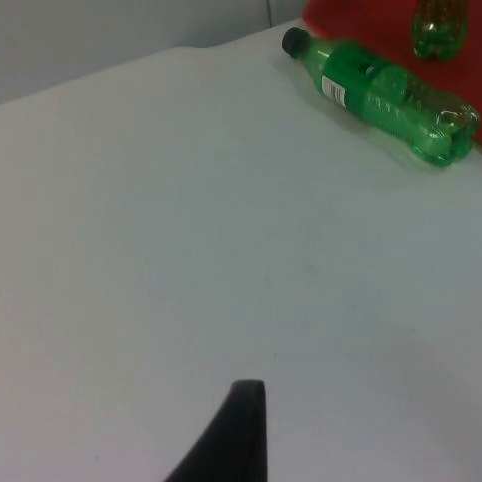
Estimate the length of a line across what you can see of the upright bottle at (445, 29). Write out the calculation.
Physical size: about 5.6 cm
Edges: (412, 27), (466, 31)
Size in the image = sqrt((466 - 412)^2 + (31 - 27)^2) = 54 px
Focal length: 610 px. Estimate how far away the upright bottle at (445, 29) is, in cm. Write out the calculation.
Distance = focal length * physical size / size in the image = 610 * 5.6 / 54 = 63.3 cm
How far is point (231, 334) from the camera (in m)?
0.47
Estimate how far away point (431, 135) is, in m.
0.54
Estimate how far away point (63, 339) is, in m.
0.48
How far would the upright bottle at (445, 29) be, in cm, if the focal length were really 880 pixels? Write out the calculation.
Distance = focal length * physical size / size in the image = 880 * 5.6 / 54 = 91.3 cm
